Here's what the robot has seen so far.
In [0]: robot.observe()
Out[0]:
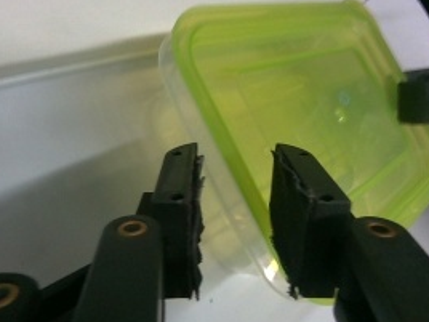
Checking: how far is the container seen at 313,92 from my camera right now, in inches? 7.8 inches
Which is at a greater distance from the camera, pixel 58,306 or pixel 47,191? Pixel 47,191
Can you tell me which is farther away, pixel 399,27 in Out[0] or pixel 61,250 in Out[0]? Pixel 399,27 in Out[0]
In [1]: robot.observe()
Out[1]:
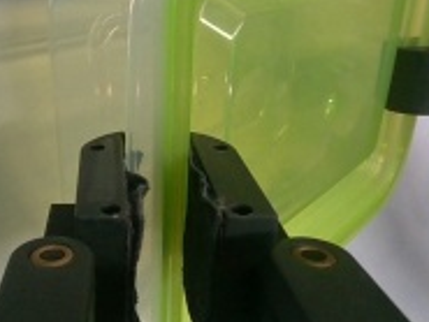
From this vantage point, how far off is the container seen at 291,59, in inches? 7.0 inches
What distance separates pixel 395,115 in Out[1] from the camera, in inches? 8.4 inches
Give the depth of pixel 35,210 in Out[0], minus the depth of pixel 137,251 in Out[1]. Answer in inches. 1.1 inches
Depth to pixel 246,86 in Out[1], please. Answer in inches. 6.6 inches
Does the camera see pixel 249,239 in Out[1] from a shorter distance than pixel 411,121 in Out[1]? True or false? True
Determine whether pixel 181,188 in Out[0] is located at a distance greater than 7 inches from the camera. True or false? False
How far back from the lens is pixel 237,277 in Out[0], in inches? 6.0 inches
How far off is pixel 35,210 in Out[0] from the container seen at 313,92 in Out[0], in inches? 6.0 inches
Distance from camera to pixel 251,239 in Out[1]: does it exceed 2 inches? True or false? True
